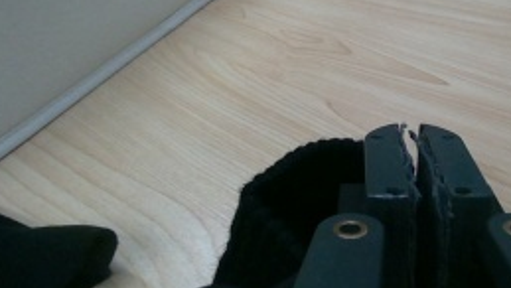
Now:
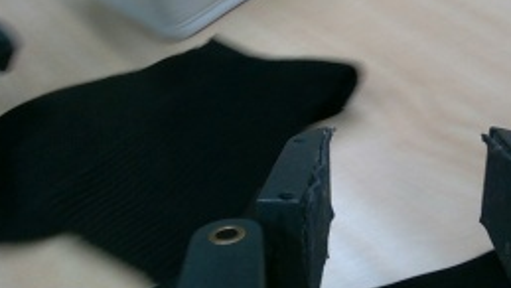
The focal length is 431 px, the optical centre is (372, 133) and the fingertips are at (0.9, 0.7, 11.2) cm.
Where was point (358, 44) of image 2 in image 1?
[145, 180]
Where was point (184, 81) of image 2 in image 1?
out of view
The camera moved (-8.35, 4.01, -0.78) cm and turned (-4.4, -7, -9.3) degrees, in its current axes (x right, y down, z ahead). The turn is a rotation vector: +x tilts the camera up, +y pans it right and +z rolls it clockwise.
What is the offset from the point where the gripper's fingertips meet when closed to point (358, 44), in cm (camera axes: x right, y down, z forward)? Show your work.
Same point in image 1: (145, 180)
Lens distortion: small
With the camera's turn undone = (145, 180) rotated by (4.4, 7, 9.3) degrees = (207, 114)
Parallax in x = 207 - 358 = -151 px
Pixels from centre = 207 - 372 = -165 px
Depth = (focal length · move right - pixels from centre · move ahead) / parallax = (431 · (-8.35) - (-165) · (-0.78)) / (-151) = (-3598.85 - 128.7) / (-151) = -3727.55 / (-151) = 24.7 cm
Right of the camera = (x - centre x) · depth / focal length = (358 - 372) · 24.7 / 431 = -0.8 cm
Down from the camera = (y - centre y) · depth / focal length = (44 - 133) · 24.7 / 431 = -5.1 cm
From the fingertips = (right, down, depth) - fingertips = (-0.8, -5.1, 24.7) - (0.9, 0.7, 11.2) = (-1.7, -5.8, 13.5) cm
Would closing now pinch that exact spot? no
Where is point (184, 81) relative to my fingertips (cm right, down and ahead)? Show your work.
Same point in image 1: out of view, so can't triangulate
Estimated depth ≈ 21.9 cm
Right of the camera = (x - centre x) · depth / focal length = (184 - 372) · 21.9 / 431 = -9.6 cm
Down from the camera = (y - centre y) · depth / focal length = (81 - 133) · 21.9 / 431 = -2.6 cm
From the fingertips = (right, down, depth) - fingertips = (-9.6, -2.6, 21.9) - (0.9, 0.7, 11.2) = (-10.5, -3.3, 10.7) cm
Would closing now pinch that exact spot? no
